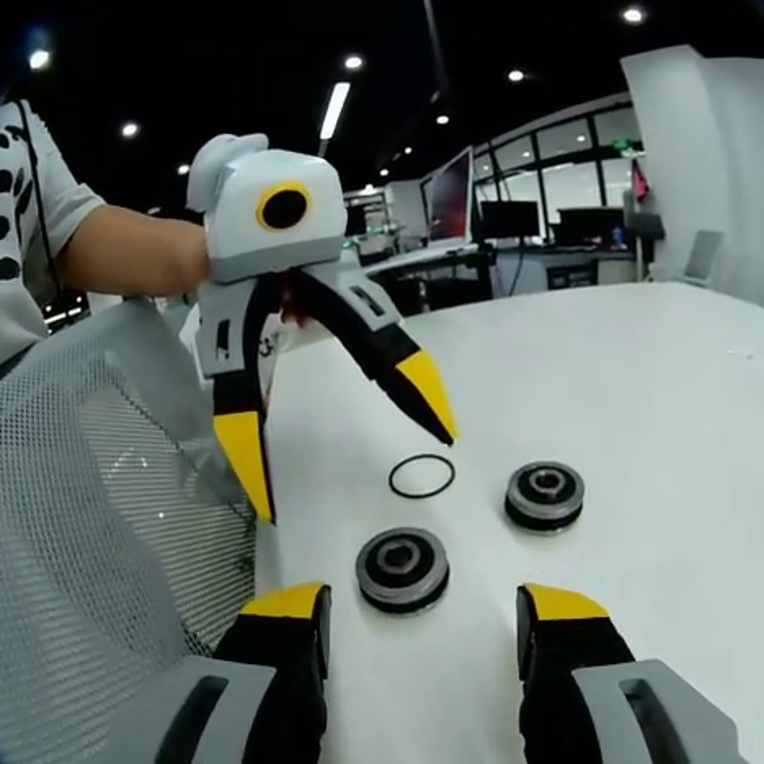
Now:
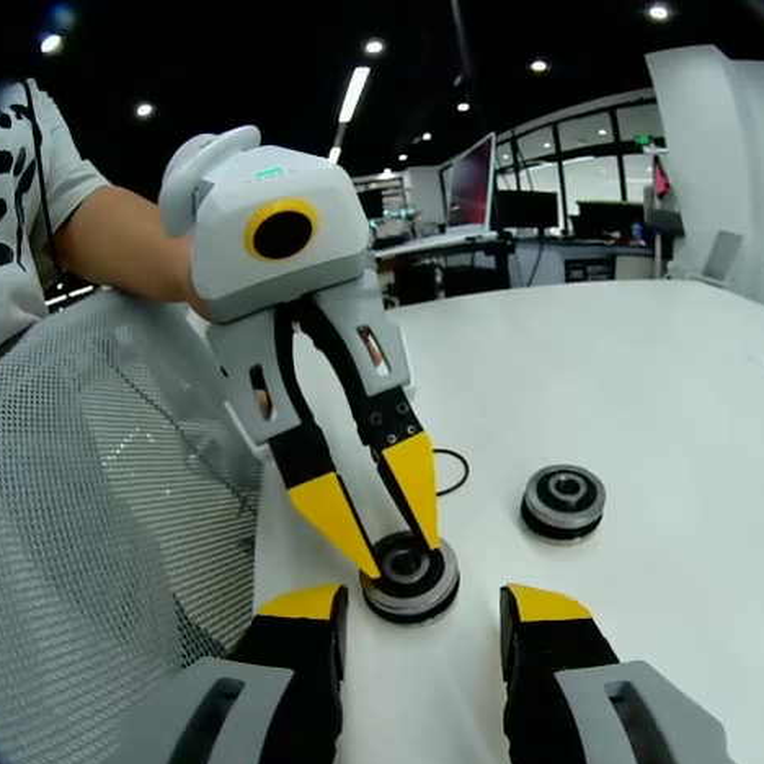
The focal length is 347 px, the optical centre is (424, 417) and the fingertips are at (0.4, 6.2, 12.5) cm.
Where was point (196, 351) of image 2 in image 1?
[193, 372]
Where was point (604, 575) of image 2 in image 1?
[590, 565]
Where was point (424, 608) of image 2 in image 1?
[416, 598]
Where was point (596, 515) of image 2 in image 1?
[576, 505]
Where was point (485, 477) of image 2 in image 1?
[470, 476]
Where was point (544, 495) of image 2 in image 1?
[525, 490]
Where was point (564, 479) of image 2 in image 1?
[543, 474]
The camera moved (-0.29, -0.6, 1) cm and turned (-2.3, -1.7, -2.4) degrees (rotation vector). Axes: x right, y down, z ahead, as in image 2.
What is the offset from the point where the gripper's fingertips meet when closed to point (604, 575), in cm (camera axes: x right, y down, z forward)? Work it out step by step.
In image 1: (590, 565)
Lens distortion: too large to triangulate
Depth: about 13.2 cm
Right of the camera: about 8.3 cm
Down from the camera: about 7.3 cm
Offset = (right, down, depth) - fingertips = (8.3, 7.3, 13.2) - (0.4, 6.2, 12.5) = (7.9, 1.1, 0.7) cm
Is that point where the fingertips would close? no
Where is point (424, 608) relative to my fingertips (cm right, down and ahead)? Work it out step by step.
In image 1: (416, 598)
Lens distortion: too large to triangulate
Depth: about 11.9 cm
Right of the camera: about 0.0 cm
Down from the camera: about 7.4 cm
Offset = (right, down, depth) - fingertips = (0.0, 7.4, 11.9) - (0.4, 6.2, 12.5) = (-0.4, 1.2, -0.6) cm
Is that point where the fingertips would close? maybe
